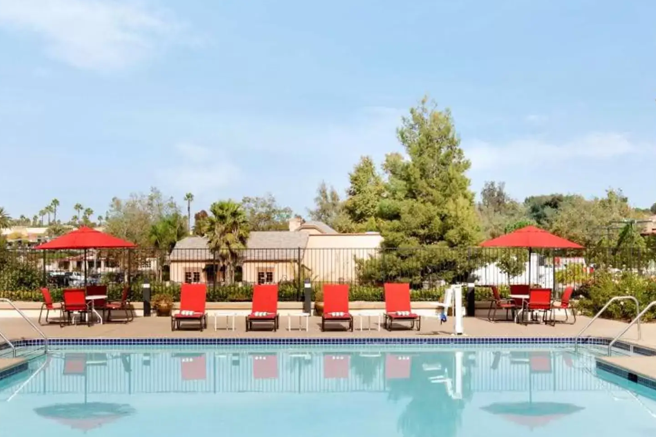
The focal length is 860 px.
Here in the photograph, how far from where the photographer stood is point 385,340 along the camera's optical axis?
16.0 metres

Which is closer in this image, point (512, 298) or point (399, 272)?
point (512, 298)

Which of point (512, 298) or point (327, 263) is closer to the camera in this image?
point (512, 298)

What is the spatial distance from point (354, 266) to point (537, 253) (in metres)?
9.05

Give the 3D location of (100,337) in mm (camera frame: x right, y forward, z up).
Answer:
(-4238, 15888, -2222)

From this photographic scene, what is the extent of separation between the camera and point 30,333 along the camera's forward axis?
17.1 meters

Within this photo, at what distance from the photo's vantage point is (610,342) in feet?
50.8

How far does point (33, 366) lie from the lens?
13.7m

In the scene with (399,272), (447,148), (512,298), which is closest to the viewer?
(512,298)

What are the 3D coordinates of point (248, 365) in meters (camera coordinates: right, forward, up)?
(-1.29, 13.87, -2.39)

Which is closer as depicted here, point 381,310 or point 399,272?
point 381,310

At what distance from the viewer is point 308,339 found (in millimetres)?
15652

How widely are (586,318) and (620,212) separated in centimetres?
5434

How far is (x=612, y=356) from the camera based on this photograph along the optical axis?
14.6 m

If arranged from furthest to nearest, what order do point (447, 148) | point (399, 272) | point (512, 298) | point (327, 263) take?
point (327, 263) → point (447, 148) → point (399, 272) → point (512, 298)

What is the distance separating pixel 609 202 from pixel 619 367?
6552 cm

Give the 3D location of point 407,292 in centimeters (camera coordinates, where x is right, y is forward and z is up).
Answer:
(166, 1808, -155)

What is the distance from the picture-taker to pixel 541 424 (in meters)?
9.26

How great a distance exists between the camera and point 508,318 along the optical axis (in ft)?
66.1

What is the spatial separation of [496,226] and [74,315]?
5707 cm

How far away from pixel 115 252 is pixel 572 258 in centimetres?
2603

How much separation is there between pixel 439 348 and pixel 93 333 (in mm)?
6897

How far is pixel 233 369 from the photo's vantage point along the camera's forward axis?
13.4m
